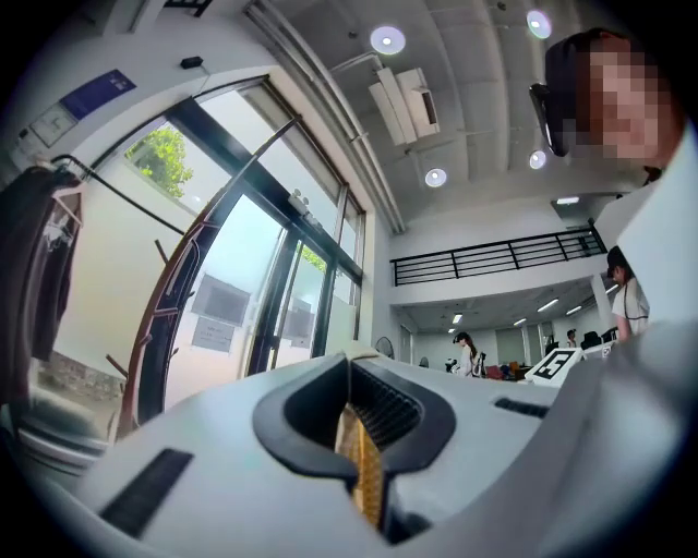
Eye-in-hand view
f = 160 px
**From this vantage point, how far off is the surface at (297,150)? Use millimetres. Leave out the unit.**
2299

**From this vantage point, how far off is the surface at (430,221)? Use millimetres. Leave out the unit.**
4557

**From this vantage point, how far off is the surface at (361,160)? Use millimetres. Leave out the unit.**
3169

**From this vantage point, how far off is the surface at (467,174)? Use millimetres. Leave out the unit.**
3906

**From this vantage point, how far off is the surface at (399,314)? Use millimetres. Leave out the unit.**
4638

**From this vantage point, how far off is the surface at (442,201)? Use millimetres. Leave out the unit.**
4623

